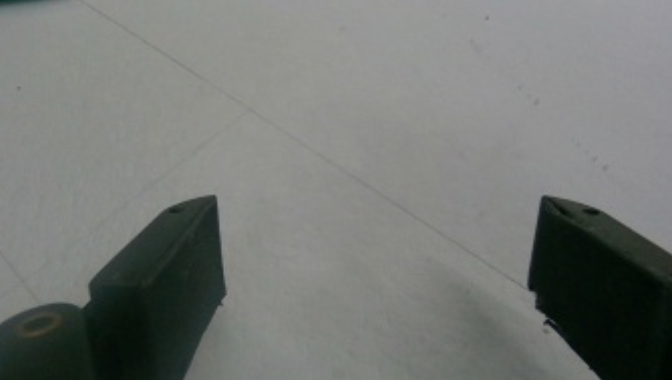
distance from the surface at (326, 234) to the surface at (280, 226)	0.6 inches.
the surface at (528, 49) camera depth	7.3 inches.
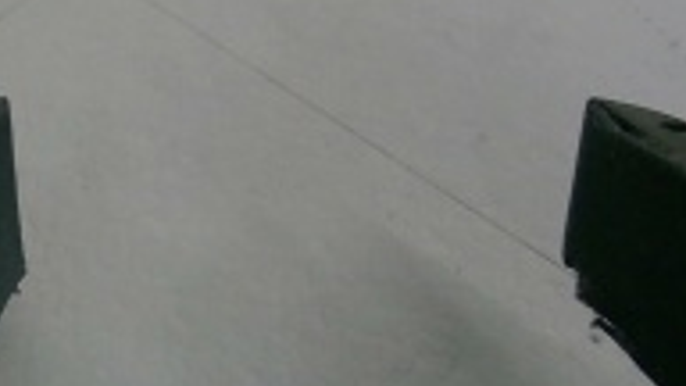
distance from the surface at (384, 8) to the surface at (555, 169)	1.9 inches.
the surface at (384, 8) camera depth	6.4 inches.
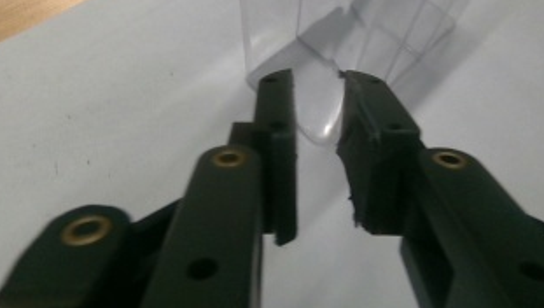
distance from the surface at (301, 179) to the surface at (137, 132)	3.3 inches.
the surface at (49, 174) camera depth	7.0 inches.
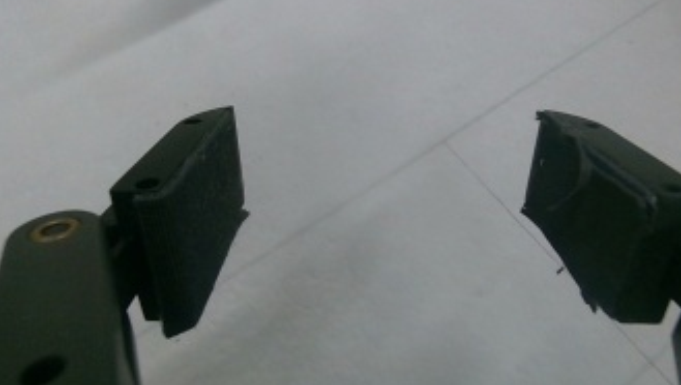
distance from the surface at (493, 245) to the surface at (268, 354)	3.1 inches.
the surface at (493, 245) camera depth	5.7 inches.
